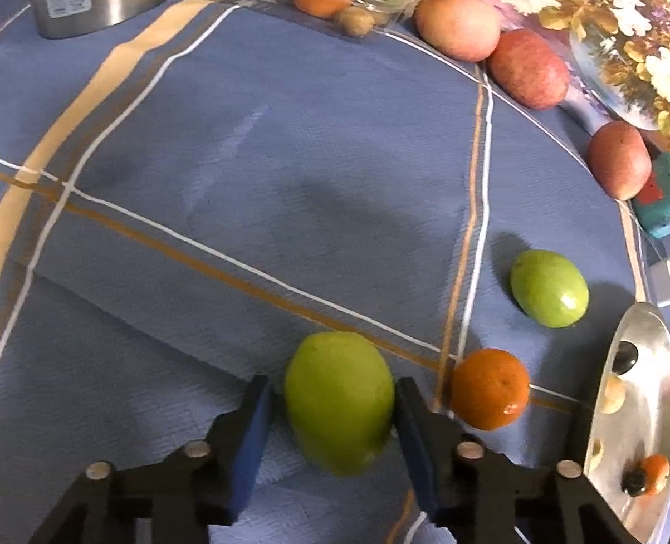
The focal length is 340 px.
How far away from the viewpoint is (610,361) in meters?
0.14

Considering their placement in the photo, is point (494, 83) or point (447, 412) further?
point (494, 83)

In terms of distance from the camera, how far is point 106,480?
0.184 ft

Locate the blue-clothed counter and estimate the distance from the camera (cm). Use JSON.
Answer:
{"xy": [211, 192], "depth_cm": 13.7}

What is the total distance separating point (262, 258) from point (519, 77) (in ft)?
0.85

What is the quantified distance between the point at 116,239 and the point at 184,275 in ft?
0.11

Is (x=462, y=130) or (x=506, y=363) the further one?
(x=462, y=130)

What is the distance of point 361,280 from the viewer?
14.6 centimetres

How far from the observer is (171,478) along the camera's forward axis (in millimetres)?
62

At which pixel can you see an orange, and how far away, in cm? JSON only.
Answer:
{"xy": [489, 388], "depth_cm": 12.2}

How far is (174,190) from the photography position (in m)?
0.13

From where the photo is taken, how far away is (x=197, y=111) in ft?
0.48

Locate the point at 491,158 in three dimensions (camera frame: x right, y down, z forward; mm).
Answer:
(103, -76, 200)

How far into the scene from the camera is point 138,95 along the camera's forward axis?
0.14 m

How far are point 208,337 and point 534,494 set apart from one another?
11.8 centimetres

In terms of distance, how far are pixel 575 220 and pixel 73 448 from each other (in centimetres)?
33.0

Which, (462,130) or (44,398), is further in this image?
(462,130)

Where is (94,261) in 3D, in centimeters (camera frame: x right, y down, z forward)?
(-9.7, -0.6, 11.4)

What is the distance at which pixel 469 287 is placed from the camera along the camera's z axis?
16.3 cm
